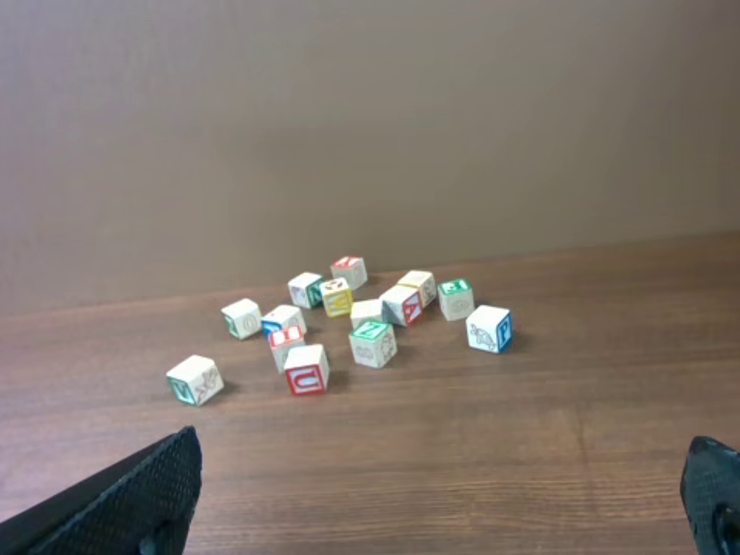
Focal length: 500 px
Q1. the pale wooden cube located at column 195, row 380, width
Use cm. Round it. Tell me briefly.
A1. Looks like 4 centimetres.

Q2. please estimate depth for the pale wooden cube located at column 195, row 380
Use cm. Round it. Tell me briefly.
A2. Estimated at 43 centimetres.

